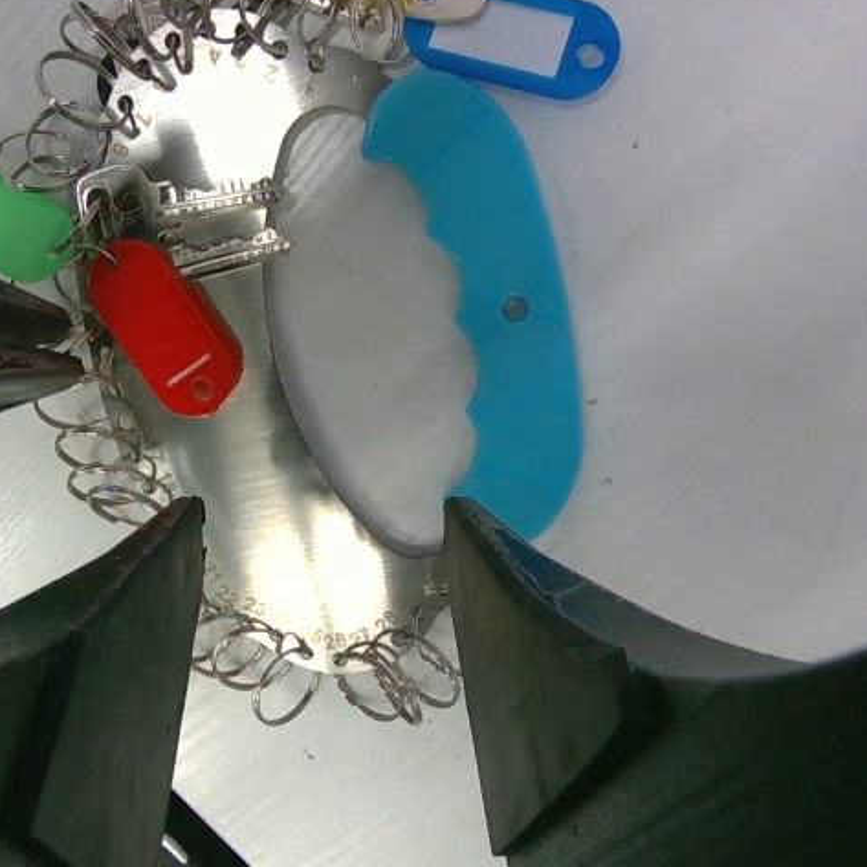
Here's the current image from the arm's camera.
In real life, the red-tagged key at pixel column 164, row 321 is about 0.05 m long.
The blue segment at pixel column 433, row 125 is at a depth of 0.16 m.
